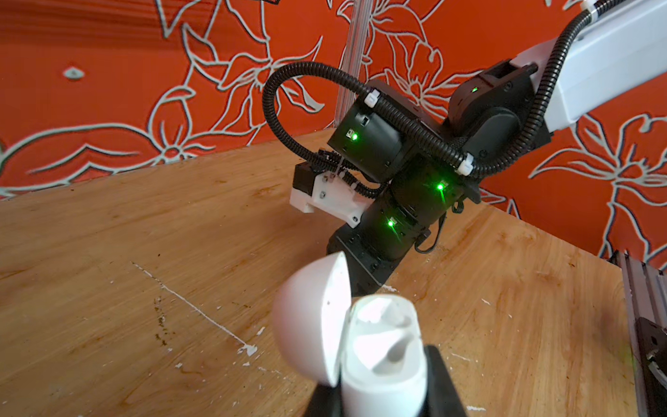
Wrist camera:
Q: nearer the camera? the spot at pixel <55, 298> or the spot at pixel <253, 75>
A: The spot at pixel <55, 298> is nearer the lens.
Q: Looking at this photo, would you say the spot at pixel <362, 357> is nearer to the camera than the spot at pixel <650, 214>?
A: Yes
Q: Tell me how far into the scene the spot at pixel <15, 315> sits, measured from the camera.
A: Estimated at 33.8 cm.
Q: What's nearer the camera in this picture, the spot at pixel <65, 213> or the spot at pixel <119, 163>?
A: The spot at pixel <65, 213> is closer.
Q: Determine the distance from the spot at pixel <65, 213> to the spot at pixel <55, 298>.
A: I get 13.7 cm.
